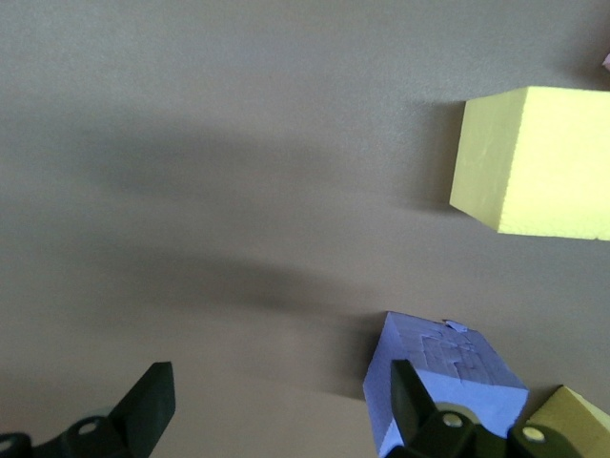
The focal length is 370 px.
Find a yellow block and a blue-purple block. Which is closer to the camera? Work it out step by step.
Yellow block: at (532, 176), depth ~ 15.1 cm
Blue-purple block: at (456, 363), depth ~ 19.7 cm
Comparison: 15.1 < 19.7
Closer to the camera: yellow block
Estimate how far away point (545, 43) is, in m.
0.194
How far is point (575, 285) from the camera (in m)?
0.227
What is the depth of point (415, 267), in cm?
22.8
